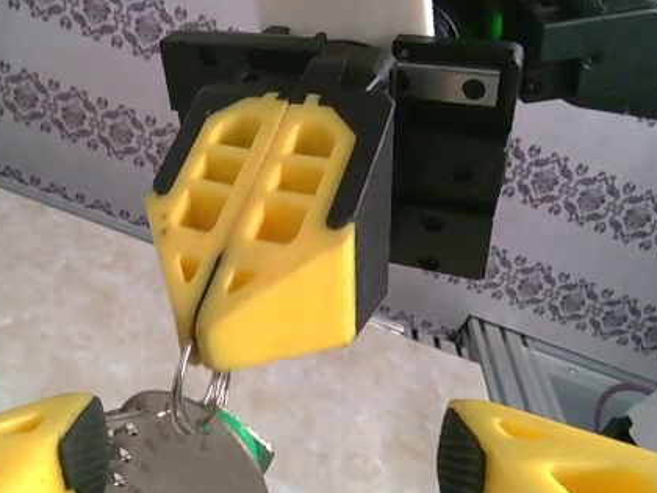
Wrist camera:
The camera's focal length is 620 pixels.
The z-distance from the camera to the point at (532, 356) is 32 inches.
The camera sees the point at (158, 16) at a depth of 25 inches.
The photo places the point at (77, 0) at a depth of 25 inches.
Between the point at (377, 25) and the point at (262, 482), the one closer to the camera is the point at (262, 482).
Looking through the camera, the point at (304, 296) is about 5 inches away.
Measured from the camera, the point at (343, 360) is 26 inches away.
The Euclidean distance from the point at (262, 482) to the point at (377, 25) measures 5 inches.
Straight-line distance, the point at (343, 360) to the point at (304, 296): 21 inches.
